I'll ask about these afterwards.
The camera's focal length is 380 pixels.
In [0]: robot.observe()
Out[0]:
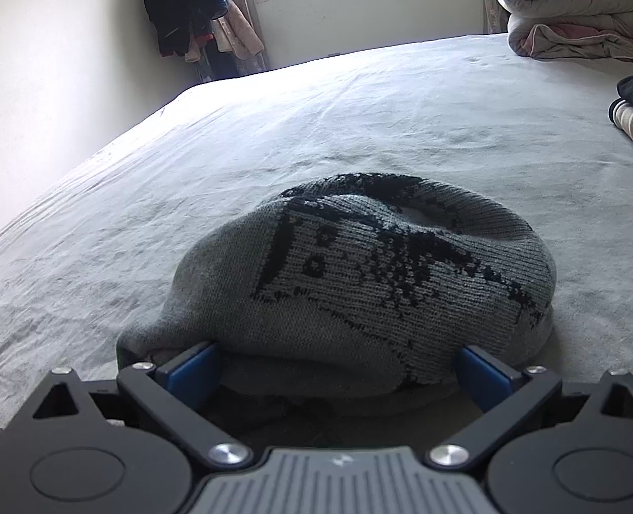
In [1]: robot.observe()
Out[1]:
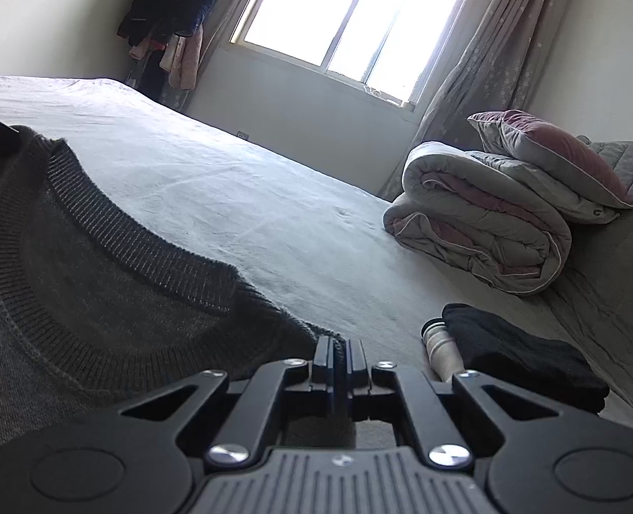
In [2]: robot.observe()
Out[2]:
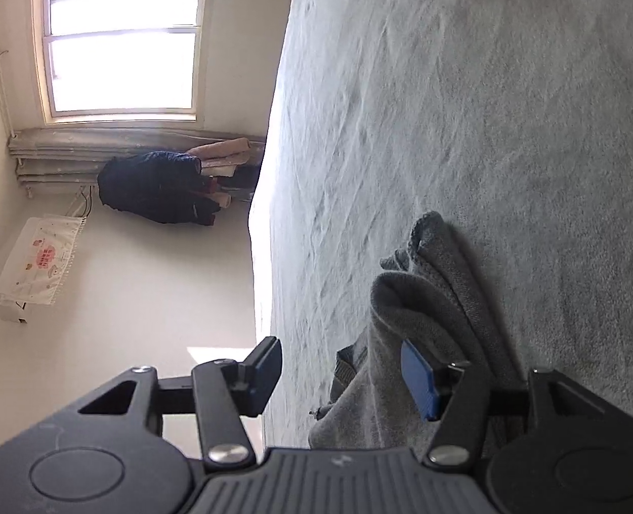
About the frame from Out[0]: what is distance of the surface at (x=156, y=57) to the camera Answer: From where the picture was taken, the surface at (x=156, y=57) is about 211.5 cm away.
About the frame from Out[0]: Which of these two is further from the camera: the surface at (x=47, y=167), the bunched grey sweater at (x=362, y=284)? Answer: Of the surface at (x=47, y=167) and the bunched grey sweater at (x=362, y=284), the more remote from the camera is the surface at (x=47, y=167).
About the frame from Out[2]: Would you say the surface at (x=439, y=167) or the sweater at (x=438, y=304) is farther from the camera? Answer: Between the surface at (x=439, y=167) and the sweater at (x=438, y=304), the more distant from the lens is the surface at (x=439, y=167).
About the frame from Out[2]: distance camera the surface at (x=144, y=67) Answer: The camera sees the surface at (x=144, y=67) at a depth of 232.0 cm.
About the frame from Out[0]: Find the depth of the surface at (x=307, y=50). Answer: Measured from the camera, the surface at (x=307, y=50) is 227.9 cm away.
